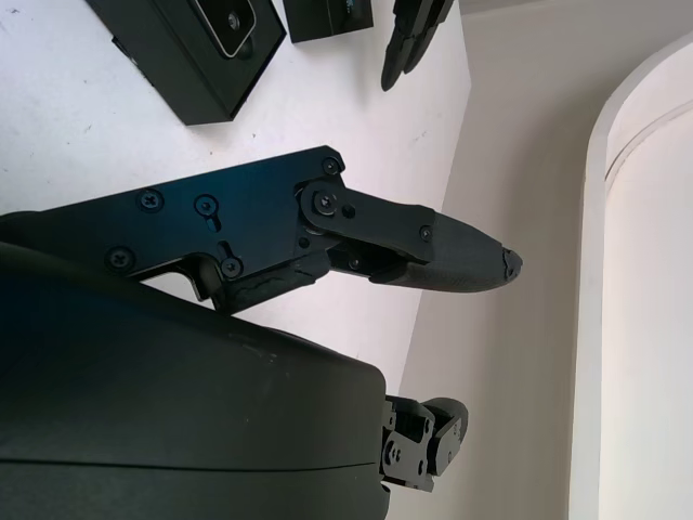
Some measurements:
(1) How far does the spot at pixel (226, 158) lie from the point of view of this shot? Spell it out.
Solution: Two hundred ninety-eight millimetres.
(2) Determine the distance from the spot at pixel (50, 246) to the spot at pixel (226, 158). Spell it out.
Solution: Two hundred forty-seven millimetres.
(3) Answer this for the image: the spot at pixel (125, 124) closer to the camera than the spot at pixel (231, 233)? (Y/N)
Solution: N.
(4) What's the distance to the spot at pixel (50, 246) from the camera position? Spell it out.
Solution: Sixty-four millimetres.
